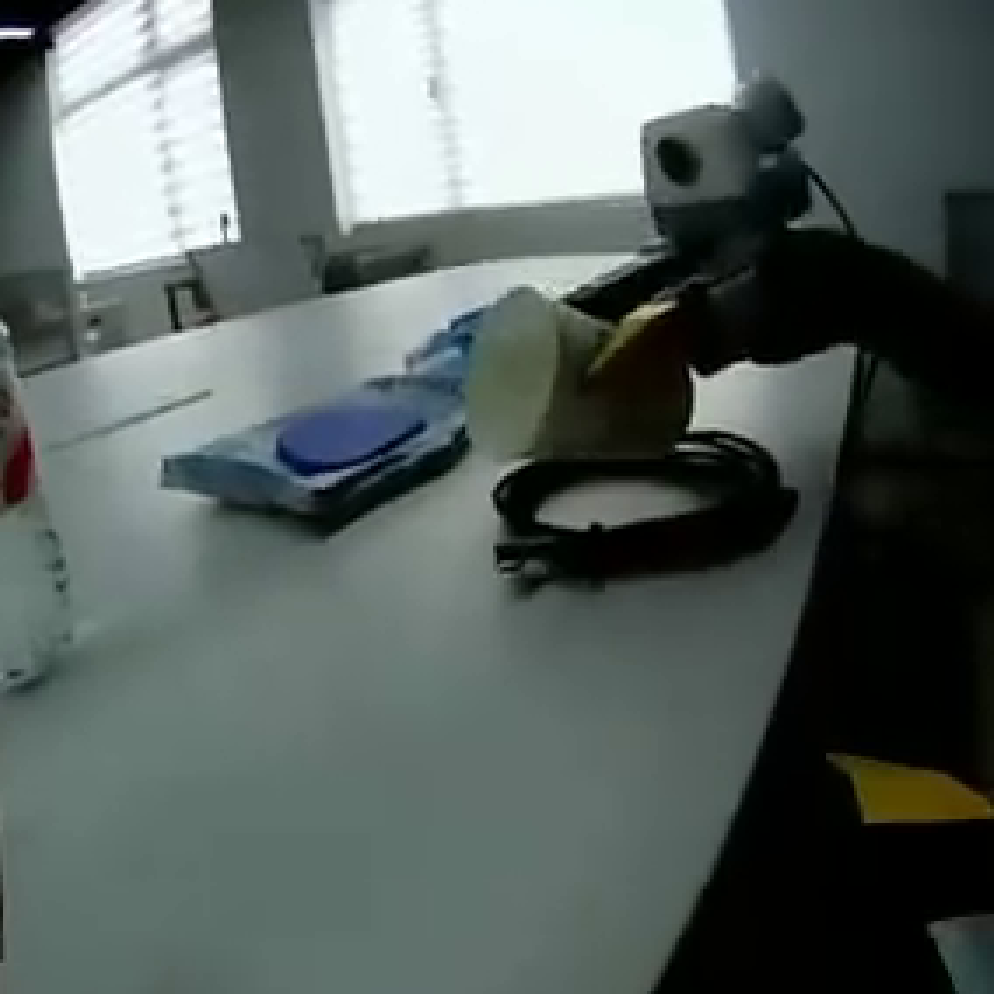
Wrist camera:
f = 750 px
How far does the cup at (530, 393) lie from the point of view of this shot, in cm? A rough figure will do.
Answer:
30 cm
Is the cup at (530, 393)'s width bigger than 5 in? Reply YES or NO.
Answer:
NO
